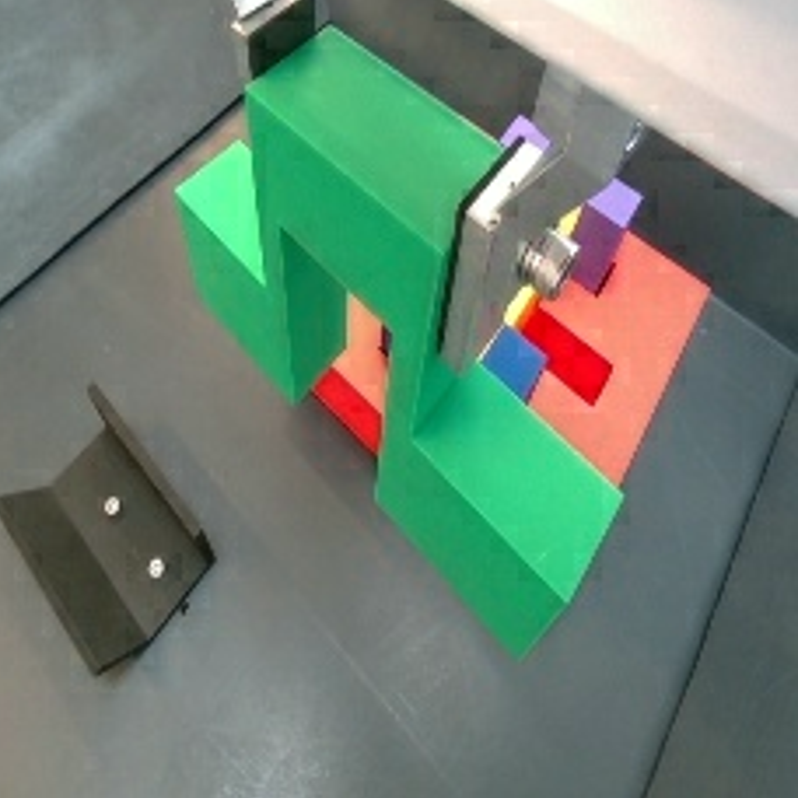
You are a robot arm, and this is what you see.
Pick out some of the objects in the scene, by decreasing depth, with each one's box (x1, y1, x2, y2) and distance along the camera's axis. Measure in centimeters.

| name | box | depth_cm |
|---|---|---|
| purple block | [570, 182, 640, 294] | 37.4 |
| yellow block | [504, 287, 539, 329] | 37.0 |
| blue block | [483, 326, 546, 399] | 32.2 |

